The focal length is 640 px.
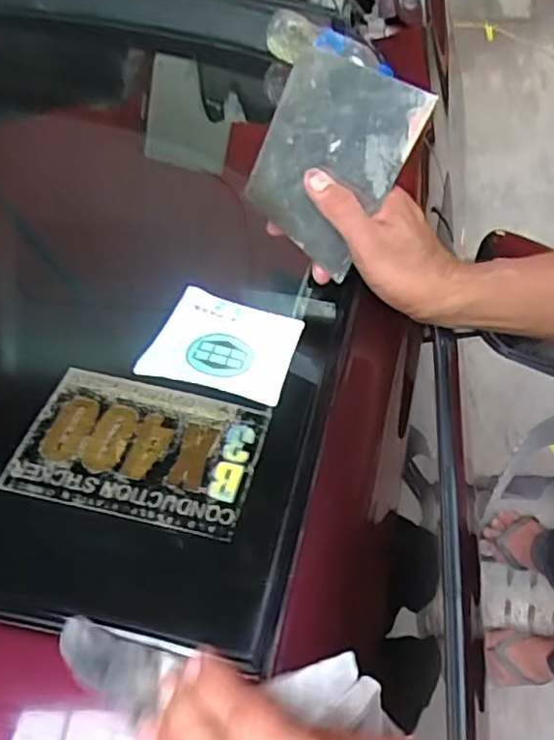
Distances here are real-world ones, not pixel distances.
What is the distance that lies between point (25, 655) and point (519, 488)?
3.753 feet

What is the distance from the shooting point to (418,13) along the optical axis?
3.453 ft

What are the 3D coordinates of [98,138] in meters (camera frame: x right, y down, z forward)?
(-0.204, -0.267, 0.846)

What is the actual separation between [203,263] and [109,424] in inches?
17.51

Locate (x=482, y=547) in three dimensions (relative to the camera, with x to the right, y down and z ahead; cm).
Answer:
(41.7, 35.8, 120.4)

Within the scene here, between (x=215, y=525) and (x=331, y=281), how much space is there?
0.235 m

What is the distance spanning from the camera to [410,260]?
0.467m

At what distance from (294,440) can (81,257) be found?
1.237ft

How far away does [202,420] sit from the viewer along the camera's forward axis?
0.414 m

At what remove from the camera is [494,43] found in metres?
1.856

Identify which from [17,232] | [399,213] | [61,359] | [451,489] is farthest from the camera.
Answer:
[17,232]

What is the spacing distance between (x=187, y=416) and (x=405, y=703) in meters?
0.819

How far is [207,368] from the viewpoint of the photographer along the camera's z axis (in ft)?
1.474

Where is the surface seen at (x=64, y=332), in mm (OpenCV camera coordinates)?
(-253, -39, 840)

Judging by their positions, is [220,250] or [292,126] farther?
[220,250]

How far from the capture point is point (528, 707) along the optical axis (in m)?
1.390

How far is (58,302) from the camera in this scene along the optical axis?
83.3cm

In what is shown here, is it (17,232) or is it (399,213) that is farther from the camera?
(17,232)

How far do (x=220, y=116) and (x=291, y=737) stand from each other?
62.52 inches

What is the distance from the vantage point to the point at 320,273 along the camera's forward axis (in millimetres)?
520

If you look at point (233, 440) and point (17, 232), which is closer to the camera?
point (233, 440)

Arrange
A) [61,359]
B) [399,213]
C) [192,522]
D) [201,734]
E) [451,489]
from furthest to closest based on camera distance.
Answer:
[61,359]
[451,489]
[399,213]
[192,522]
[201,734]

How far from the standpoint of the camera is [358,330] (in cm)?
51.2
